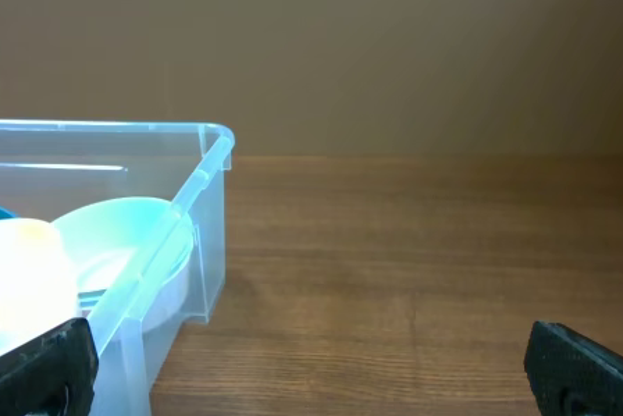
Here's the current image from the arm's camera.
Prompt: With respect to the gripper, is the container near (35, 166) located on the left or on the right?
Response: left

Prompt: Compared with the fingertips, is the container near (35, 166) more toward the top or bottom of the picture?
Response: top

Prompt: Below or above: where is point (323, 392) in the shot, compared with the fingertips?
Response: below

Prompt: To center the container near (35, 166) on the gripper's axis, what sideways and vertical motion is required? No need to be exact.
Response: left 25cm; down 8cm

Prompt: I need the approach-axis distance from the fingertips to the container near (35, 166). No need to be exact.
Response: 28cm

